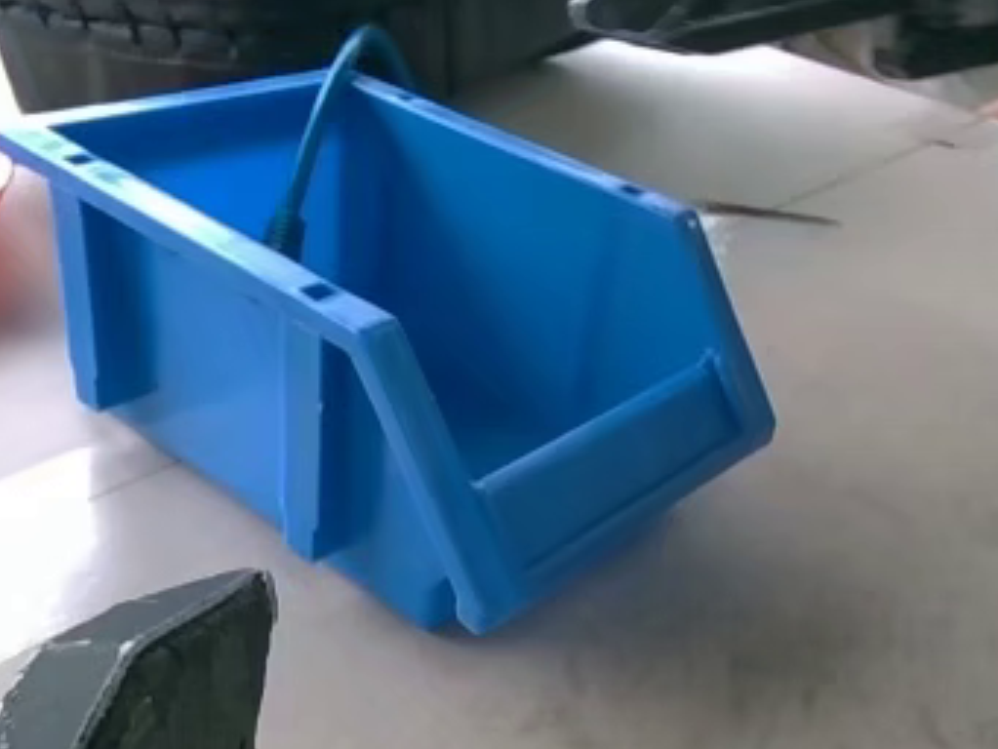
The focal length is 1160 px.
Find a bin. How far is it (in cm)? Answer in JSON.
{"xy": [560, 396], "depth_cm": 30.1}
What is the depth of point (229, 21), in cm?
36.3
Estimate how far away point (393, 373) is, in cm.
20.8
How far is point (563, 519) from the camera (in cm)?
23.3
